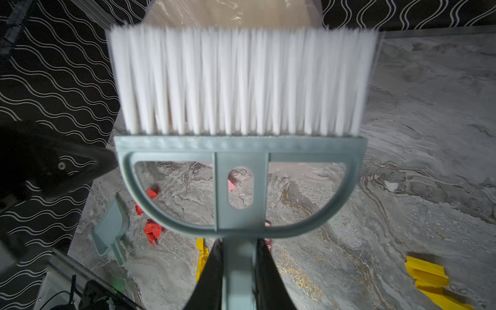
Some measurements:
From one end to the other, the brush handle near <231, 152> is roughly 10.7 cm.
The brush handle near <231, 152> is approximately 4.6 cm in width.
